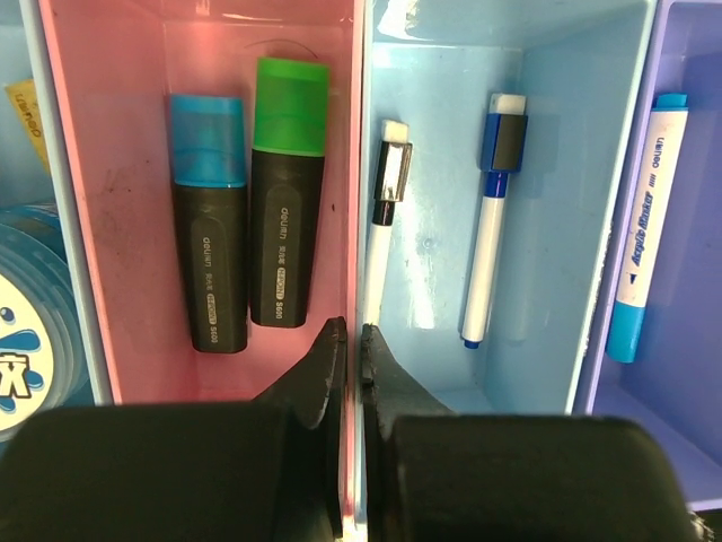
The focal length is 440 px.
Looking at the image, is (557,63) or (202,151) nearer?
(202,151)

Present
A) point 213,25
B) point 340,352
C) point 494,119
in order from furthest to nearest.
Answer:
point 494,119
point 213,25
point 340,352

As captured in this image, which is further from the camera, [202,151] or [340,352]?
[202,151]

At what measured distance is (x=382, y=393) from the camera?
0.086 m

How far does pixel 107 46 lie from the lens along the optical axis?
0.412 ft

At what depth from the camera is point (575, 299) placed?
0.579 ft

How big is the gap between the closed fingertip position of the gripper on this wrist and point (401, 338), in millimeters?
91

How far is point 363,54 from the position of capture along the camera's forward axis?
109mm

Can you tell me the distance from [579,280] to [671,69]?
11.6 centimetres

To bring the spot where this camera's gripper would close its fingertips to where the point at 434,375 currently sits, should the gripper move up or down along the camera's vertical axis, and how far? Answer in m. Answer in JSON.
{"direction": "down", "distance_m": 0.037}

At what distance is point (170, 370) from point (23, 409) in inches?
1.85

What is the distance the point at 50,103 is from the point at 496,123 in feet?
0.542

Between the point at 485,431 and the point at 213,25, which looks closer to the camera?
the point at 485,431

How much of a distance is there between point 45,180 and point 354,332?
15.3cm

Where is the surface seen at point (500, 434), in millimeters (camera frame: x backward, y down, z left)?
(-33, 12, -10)

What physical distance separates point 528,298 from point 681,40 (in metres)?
0.130

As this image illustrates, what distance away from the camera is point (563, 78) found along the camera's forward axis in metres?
0.174

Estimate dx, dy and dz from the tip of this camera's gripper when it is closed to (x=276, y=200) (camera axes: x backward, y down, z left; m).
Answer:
(-0.010, -0.046, 0.029)

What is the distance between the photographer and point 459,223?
219 millimetres

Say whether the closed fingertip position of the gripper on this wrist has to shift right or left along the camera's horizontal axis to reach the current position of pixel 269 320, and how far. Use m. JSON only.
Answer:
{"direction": "left", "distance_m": 0.036}

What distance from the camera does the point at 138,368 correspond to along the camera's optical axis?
0.149m

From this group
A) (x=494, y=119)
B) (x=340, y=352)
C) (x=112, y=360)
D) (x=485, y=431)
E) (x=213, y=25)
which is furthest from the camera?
(x=494, y=119)

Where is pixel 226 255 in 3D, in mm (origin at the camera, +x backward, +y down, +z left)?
(-169, -7, 52)

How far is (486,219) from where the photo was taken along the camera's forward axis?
215 mm

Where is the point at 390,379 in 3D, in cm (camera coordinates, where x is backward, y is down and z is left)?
(-9.4, 2.2, -0.6)

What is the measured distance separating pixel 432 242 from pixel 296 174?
0.089 meters

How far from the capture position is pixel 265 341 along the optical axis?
0.644 ft
